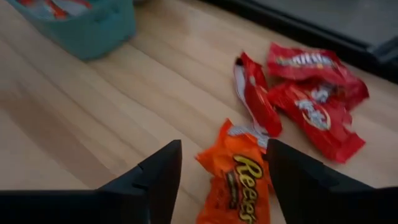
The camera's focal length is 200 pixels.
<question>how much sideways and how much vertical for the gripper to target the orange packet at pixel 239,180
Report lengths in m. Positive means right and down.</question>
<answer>+0.013, +0.027</answer>
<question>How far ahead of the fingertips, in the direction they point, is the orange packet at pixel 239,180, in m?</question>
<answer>0.007</answer>
